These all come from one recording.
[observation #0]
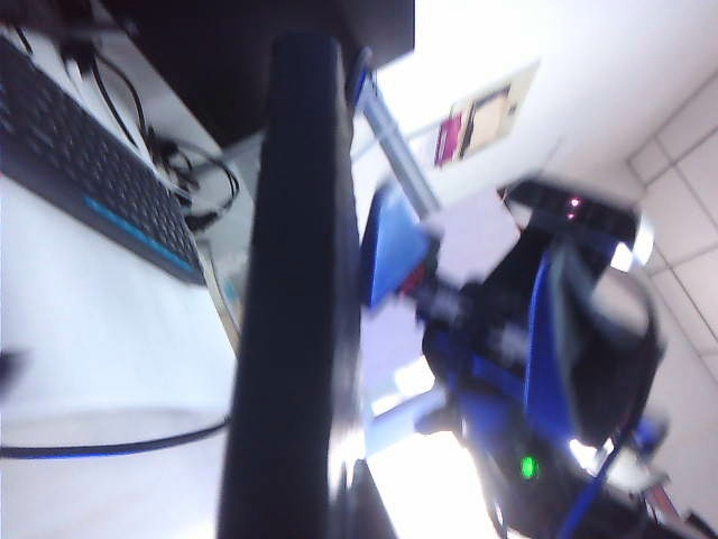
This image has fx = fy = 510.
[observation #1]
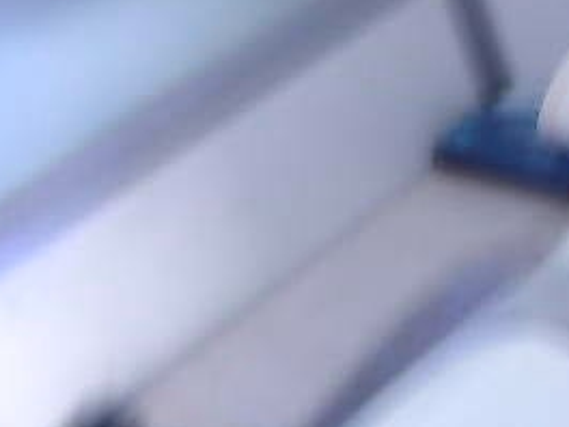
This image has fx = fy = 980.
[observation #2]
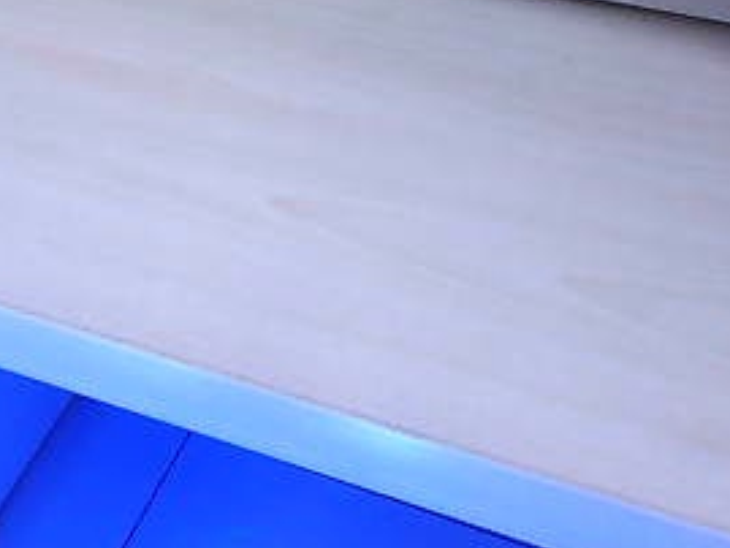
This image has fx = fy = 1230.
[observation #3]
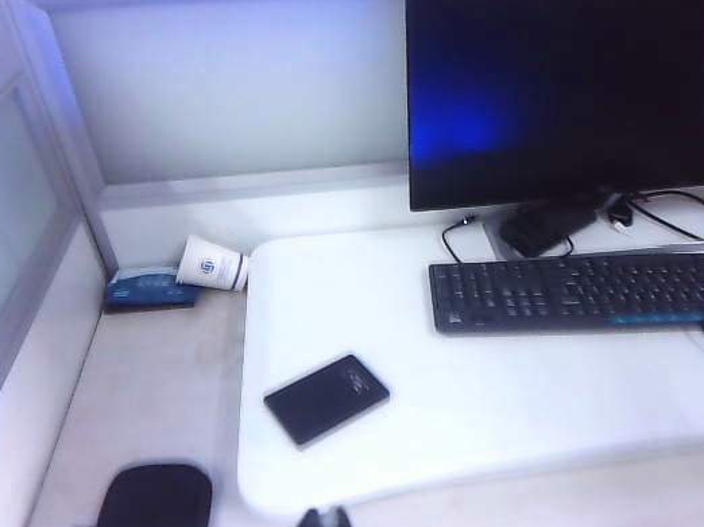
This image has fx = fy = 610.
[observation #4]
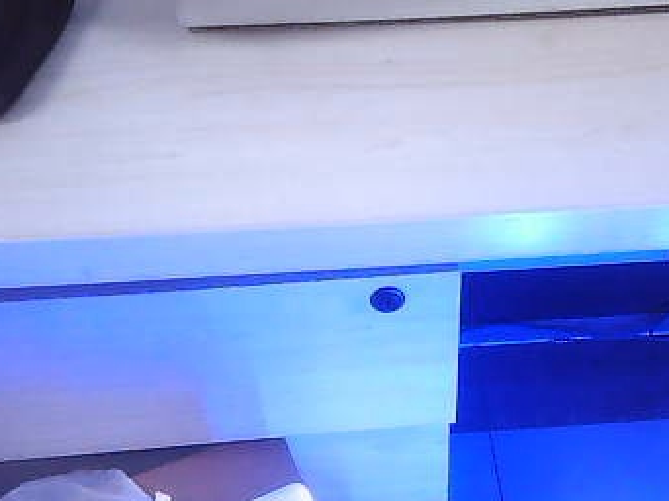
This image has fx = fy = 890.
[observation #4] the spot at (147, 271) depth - 36.8cm
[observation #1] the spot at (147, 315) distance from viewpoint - 65.7cm
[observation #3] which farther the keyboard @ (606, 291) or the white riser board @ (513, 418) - the keyboard
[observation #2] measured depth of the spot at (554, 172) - 32.5cm
